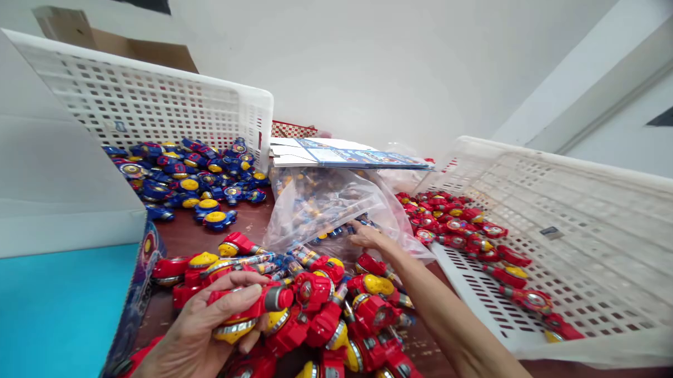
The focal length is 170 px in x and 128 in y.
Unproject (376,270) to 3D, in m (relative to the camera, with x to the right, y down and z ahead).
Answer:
(0.090, 0.248, 0.398)

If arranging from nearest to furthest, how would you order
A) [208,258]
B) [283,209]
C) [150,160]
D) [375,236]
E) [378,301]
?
[378,301] < [208,258] < [375,236] < [283,209] < [150,160]

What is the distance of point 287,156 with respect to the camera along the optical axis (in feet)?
1.70

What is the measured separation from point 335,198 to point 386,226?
0.18m

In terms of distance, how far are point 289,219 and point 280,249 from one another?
3.80 inches

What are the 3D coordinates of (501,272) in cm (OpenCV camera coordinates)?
(43.9, 29.4, 47.4)

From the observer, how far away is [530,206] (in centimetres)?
53.4

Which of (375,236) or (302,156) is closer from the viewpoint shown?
(375,236)

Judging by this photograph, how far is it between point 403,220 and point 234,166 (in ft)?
1.95

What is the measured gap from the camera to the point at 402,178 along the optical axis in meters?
0.92

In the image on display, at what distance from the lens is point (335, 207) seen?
1.547 ft

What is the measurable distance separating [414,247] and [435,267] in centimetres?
14.8

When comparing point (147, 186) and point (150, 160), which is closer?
point (147, 186)

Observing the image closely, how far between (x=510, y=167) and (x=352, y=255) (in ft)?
2.15

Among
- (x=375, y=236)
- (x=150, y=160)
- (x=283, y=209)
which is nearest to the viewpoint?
(x=375, y=236)

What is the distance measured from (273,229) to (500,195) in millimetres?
750

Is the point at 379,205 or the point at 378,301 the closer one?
the point at 378,301

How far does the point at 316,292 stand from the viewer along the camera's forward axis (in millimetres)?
249

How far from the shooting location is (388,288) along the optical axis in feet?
1.13

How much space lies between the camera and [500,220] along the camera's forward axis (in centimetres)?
59.4

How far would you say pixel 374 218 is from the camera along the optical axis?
0.51 meters

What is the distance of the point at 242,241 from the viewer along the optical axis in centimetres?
37.2

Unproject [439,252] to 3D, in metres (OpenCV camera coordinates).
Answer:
(0.318, 0.261, 0.546)
